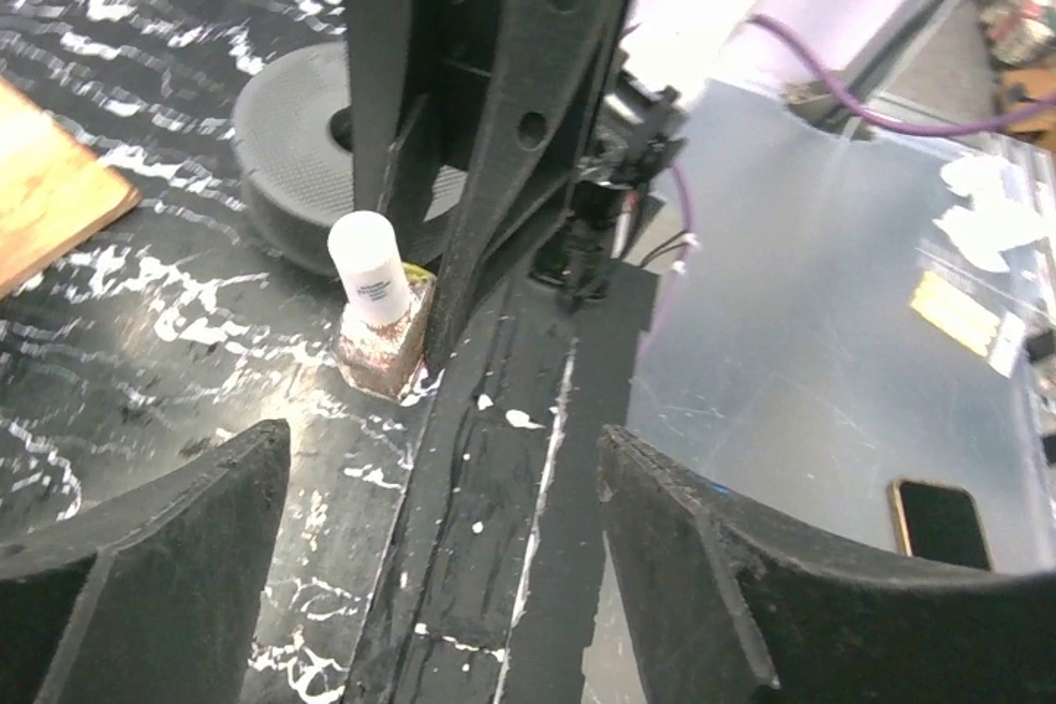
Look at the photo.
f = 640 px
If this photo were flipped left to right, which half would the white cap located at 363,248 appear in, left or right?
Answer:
right
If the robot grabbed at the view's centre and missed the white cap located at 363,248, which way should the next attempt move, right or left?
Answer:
left
